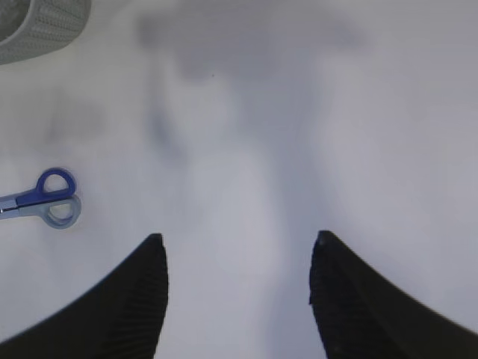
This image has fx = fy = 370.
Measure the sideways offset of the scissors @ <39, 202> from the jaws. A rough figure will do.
Left: 17cm.
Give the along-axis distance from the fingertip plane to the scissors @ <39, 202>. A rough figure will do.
19cm.
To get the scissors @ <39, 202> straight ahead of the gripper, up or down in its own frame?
Down.
